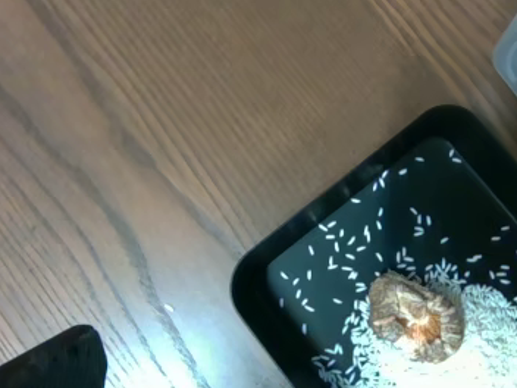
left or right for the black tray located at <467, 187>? The black tray located at <467, 187> lies to the gripper's right.
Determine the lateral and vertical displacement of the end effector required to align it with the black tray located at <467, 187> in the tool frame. The in-plane displacement from the gripper axis to the black tray located at <467, 187> amounts to 96 mm to the right and 77 mm down.
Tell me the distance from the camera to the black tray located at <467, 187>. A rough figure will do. The camera's distance to the black tray located at <467, 187> comes out to 329 mm.
